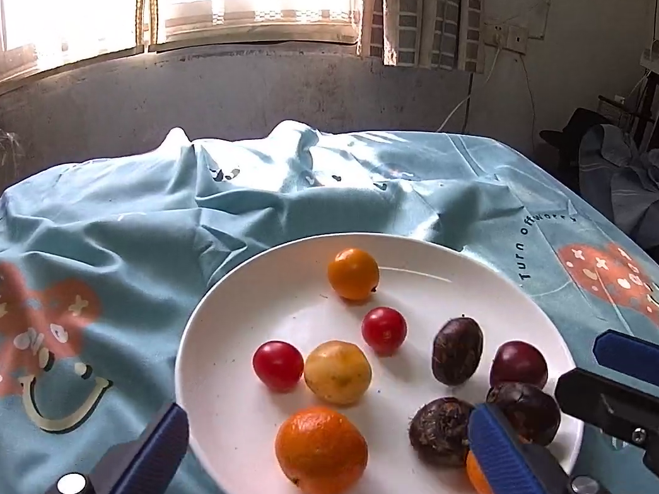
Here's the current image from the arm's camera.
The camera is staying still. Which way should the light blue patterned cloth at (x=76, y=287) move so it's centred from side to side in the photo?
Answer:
right
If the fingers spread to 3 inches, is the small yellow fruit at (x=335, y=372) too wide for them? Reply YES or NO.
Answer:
NO
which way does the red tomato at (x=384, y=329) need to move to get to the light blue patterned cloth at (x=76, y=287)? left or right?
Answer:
left
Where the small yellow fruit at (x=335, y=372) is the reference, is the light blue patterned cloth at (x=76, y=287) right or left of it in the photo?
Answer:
left
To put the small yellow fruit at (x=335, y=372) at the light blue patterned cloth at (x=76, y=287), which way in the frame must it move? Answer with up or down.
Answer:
up
